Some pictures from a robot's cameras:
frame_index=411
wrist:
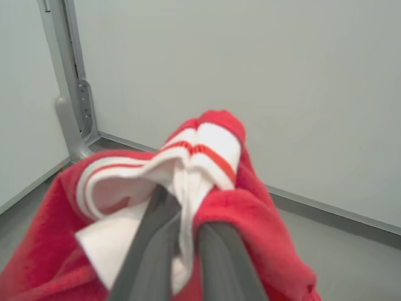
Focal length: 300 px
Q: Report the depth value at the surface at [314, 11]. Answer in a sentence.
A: From the viewpoint of this photo, the surface at [314, 11] is 492 millimeters away.
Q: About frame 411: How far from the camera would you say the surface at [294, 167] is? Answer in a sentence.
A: In camera coordinates, the surface at [294, 167] has a depth of 670 millimeters.
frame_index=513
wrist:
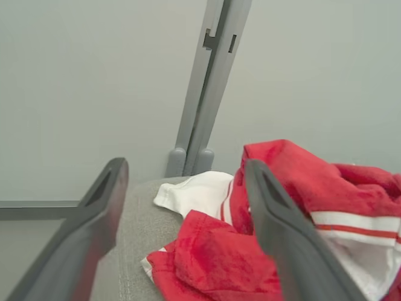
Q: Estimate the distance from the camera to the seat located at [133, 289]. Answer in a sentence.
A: Seen from the camera, the seat located at [133, 289] lies at a depth of 264 millimeters.
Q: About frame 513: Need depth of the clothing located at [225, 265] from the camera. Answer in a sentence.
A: From the lens, the clothing located at [225, 265] is about 230 millimeters away.
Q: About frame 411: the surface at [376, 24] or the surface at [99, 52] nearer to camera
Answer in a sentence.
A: Between the surface at [376, 24] and the surface at [99, 52], the one that comes first in depth is the surface at [376, 24].
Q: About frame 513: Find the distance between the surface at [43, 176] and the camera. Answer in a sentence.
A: The surface at [43, 176] has a depth from the camera of 616 millimeters.
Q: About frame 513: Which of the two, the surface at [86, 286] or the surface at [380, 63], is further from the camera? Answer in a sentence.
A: Comparing the surface at [380, 63] and the surface at [86, 286], the more distant object is the surface at [380, 63].
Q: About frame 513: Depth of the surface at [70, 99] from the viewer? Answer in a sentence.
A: The distance between the lens and the surface at [70, 99] is 543 millimeters.
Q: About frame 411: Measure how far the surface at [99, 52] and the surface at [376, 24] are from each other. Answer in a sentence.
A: The direct distance between the surface at [99, 52] and the surface at [376, 24] works out to 577 millimeters.
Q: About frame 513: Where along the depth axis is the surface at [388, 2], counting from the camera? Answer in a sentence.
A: The scene depth at the surface at [388, 2] is 623 millimeters.
